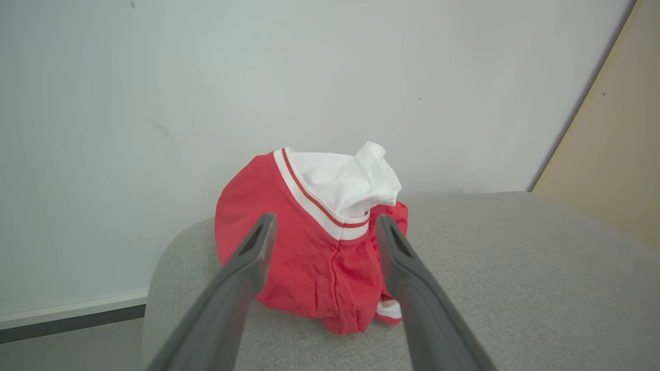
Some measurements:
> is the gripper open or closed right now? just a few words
it's open
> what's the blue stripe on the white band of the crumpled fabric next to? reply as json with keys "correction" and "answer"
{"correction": "the stripe on the white band is red, not blue", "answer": "it runs along the white band, between the red fabric and the white fabric"}
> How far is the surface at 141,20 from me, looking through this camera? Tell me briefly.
I'd estimate 32.0 cm.
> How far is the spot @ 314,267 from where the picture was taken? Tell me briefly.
I'd say 19.2 cm.
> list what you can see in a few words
crumpled red and white fabric, grey surface, pale wall, tan panel, gripper fingers
